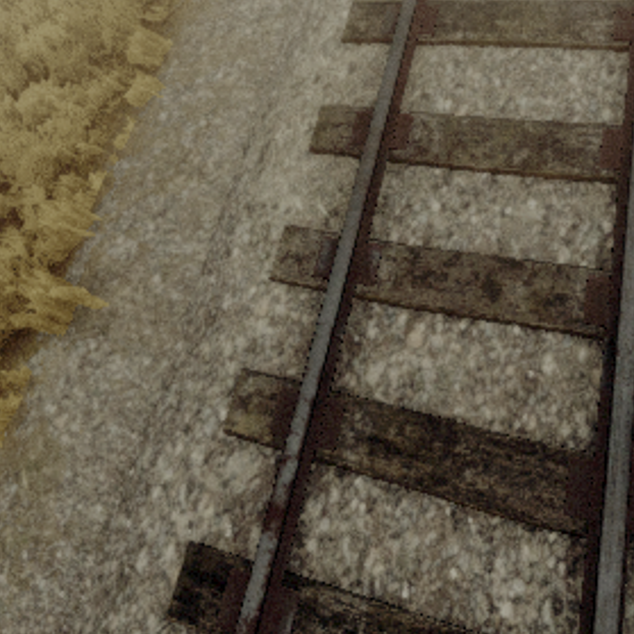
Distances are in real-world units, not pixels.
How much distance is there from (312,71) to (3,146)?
9.04ft

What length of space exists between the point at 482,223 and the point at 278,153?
1.51 m

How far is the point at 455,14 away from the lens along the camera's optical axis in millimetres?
5427

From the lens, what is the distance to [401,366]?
4.53 meters

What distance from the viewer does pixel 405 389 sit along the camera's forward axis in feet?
14.7

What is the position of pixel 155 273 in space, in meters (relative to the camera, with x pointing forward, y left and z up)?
(5.19, 1.19, 0.32)

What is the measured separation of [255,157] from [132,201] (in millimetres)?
1039

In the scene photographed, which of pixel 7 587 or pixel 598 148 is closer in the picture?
pixel 7 587

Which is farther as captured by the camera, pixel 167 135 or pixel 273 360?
pixel 167 135

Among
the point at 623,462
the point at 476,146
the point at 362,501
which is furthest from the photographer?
the point at 476,146

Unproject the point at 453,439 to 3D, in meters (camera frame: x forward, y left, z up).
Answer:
(4.28, -0.69, -0.63)

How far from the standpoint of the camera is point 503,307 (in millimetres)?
4521

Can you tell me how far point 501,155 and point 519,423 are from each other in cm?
172

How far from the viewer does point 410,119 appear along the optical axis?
5117mm

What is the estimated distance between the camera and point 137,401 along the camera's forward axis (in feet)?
15.9

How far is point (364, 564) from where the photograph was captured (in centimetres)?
415

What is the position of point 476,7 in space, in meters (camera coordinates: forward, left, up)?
(5.42, -1.15, 2.31)

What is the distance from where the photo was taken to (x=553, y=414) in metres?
4.32

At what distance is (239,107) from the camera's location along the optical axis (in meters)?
5.68

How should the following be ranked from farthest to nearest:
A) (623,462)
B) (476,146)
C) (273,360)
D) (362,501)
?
(476,146)
(273,360)
(362,501)
(623,462)

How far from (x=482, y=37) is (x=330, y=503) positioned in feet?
11.1

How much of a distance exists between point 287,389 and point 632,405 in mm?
1773

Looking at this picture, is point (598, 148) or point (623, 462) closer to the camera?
point (623, 462)
